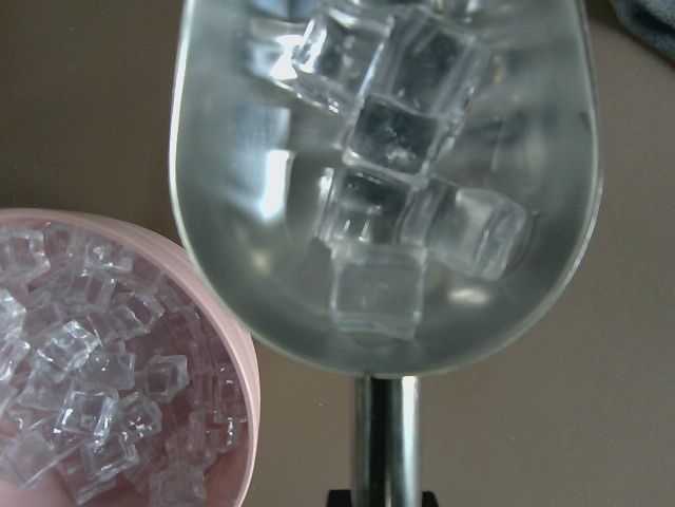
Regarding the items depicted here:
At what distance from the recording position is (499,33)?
17.2cm

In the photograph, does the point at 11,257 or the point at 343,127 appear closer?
the point at 343,127

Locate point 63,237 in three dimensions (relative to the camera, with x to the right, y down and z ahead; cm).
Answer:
(-13.7, -0.7, 24.2)

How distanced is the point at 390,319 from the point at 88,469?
25.2 cm

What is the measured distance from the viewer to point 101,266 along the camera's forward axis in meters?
0.246

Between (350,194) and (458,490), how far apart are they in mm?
268

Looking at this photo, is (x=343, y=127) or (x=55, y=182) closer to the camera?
(x=343, y=127)

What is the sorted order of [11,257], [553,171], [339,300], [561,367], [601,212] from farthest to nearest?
[561,367] > [601,212] > [11,257] > [553,171] > [339,300]

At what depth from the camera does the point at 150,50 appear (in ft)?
0.934

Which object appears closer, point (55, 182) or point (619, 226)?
point (619, 226)

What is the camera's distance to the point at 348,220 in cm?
14.3

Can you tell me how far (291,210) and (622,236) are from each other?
0.222 metres

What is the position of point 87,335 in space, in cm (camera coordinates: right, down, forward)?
(-14.0, 4.6, 27.1)

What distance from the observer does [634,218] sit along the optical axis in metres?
0.278

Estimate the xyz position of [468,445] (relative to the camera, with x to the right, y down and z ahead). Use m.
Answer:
(0.085, 0.127, 0.320)

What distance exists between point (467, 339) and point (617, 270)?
7.23 inches

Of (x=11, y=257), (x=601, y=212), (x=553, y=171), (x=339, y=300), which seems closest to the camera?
(x=339, y=300)

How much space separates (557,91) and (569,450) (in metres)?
0.227

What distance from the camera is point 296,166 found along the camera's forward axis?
0.149 meters

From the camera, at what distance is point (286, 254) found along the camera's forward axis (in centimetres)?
14.5

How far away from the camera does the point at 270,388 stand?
325 millimetres

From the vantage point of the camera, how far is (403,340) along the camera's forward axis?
0.127 metres

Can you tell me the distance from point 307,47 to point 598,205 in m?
0.199
